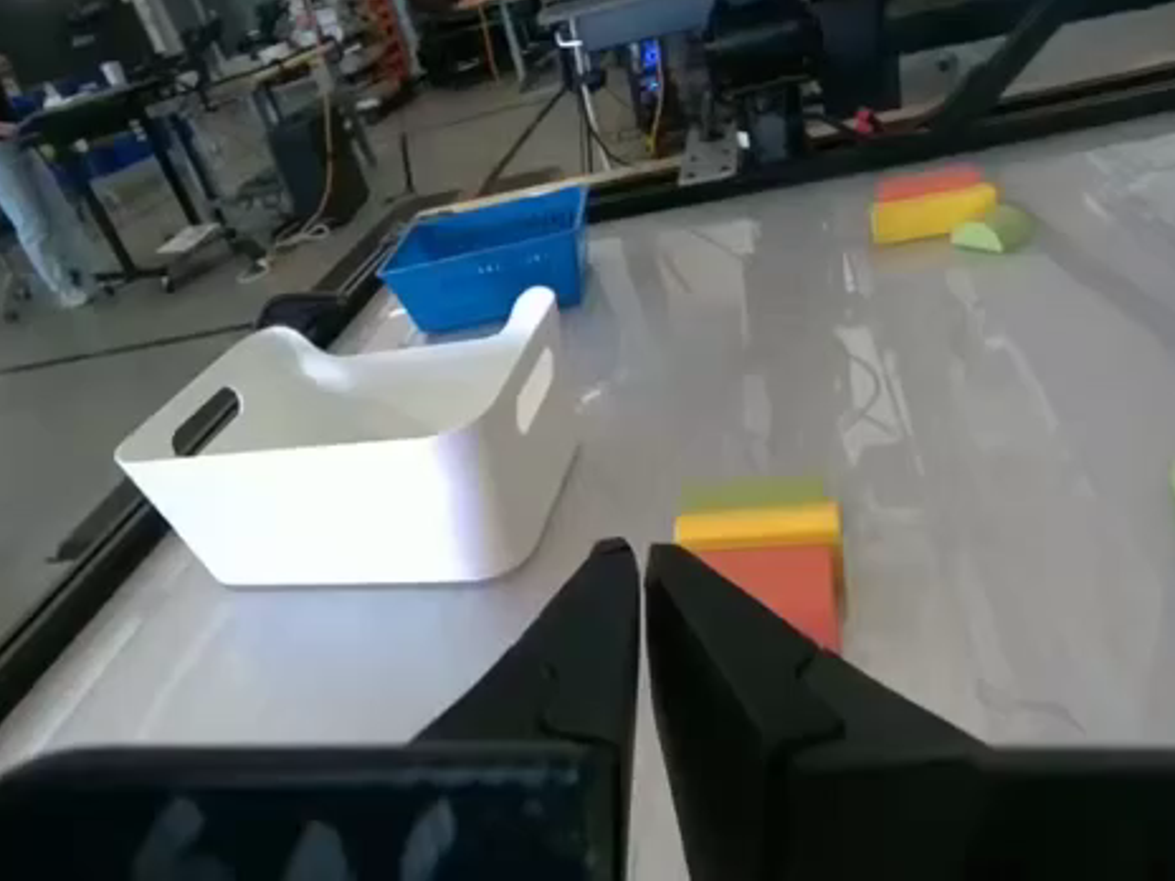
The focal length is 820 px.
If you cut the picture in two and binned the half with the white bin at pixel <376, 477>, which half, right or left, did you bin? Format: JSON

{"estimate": "left"}

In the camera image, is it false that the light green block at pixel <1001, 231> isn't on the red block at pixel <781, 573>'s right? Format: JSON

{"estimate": "yes"}

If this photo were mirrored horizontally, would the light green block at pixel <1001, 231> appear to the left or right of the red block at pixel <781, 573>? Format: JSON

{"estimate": "left"}

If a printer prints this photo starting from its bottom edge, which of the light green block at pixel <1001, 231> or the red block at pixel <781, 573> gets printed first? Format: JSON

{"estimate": "the red block"}

